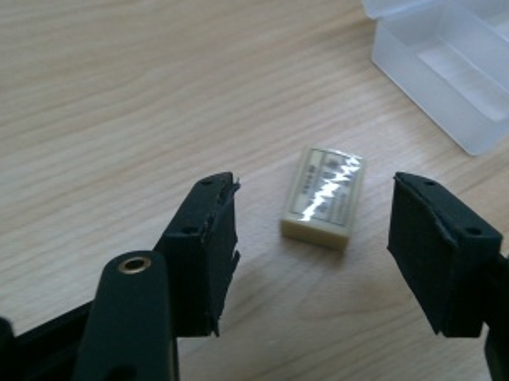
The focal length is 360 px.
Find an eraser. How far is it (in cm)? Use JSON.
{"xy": [322, 199], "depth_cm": 11.7}
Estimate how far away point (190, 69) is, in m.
0.172
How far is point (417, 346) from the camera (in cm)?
10.6
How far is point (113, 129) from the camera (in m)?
0.151
